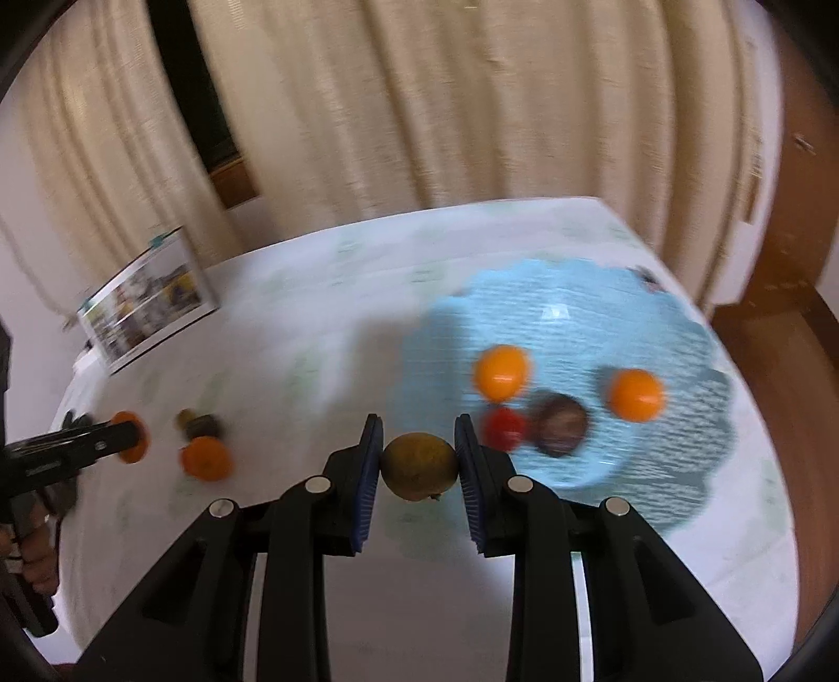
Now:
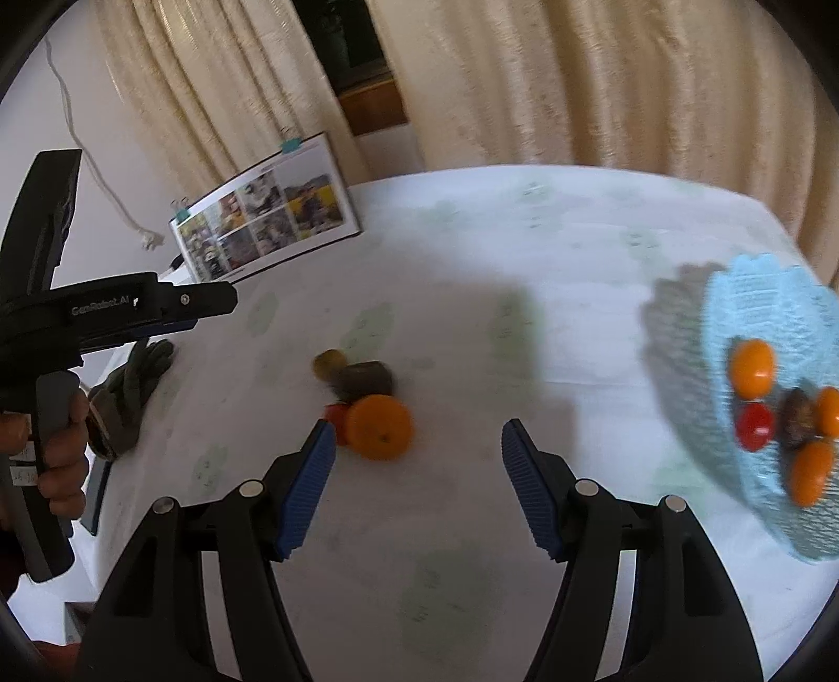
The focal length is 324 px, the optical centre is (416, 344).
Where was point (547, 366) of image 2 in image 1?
[320, 403]
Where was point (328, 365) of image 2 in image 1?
[183, 420]
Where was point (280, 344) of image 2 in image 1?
[161, 410]
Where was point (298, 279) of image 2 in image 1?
[174, 355]
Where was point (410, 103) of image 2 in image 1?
[263, 176]
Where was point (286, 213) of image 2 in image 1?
[161, 299]
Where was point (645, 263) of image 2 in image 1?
[423, 298]
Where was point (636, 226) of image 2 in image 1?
[429, 263]
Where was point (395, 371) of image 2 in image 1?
[224, 421]
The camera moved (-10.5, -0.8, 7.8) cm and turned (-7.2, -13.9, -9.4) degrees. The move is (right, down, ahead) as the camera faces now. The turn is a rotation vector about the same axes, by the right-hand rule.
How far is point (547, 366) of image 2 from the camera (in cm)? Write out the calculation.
In image 1: (320, 403)
Lens distortion: too large to triangulate
Depth by eye ≈ 19.8 cm
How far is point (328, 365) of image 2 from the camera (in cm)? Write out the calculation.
In image 1: (183, 420)
Lens distortion: too large to triangulate
Depth by eye ≈ 23.2 cm
